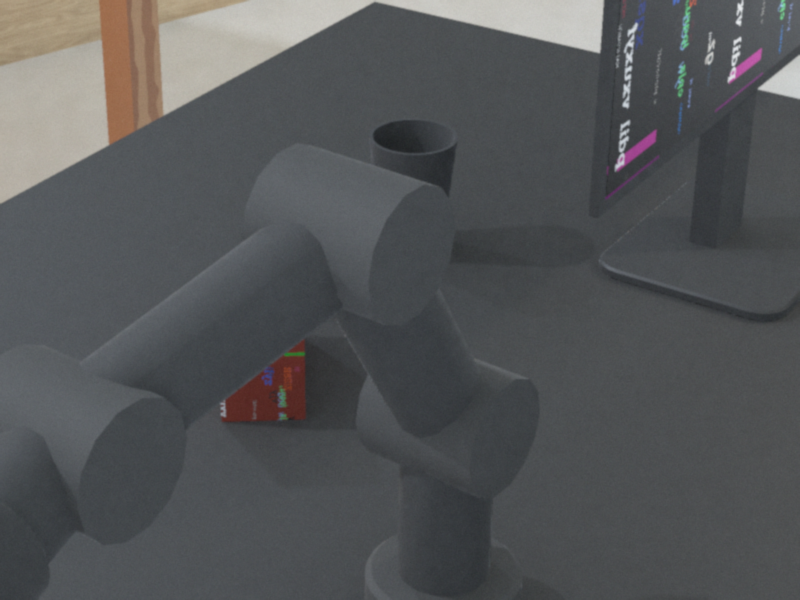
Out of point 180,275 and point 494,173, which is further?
point 494,173

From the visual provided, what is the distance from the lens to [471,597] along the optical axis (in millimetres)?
1143

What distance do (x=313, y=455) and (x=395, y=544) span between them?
0.17 meters

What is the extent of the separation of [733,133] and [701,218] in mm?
82

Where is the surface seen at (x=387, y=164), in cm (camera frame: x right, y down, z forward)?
(-1.0, -11.3, 155.2)

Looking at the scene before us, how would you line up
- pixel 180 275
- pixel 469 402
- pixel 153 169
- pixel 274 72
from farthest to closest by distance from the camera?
pixel 274 72
pixel 153 169
pixel 180 275
pixel 469 402

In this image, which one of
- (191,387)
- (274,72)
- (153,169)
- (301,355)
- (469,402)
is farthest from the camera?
(274,72)

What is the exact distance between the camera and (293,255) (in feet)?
3.04

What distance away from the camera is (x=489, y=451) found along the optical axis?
42.53 inches

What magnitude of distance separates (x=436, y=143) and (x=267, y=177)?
66.2 cm

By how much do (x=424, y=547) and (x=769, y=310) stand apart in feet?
1.64

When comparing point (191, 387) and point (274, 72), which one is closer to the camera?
point (191, 387)

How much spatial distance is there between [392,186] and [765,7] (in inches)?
26.91

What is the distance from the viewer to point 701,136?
61.69 inches

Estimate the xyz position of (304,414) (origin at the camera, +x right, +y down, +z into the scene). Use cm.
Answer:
(-7.1, 8.5, 137.6)

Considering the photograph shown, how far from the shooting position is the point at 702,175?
1.58 m

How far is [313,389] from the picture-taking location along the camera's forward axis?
141.6 cm

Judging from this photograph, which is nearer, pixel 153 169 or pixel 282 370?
pixel 282 370

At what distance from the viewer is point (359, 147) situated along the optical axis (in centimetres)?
180.3

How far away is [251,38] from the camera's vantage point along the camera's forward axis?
14.457 ft

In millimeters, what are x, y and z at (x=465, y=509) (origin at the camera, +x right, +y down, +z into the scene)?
(39, 125, 1114)

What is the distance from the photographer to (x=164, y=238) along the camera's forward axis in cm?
163.1

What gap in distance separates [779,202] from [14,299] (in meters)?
0.69
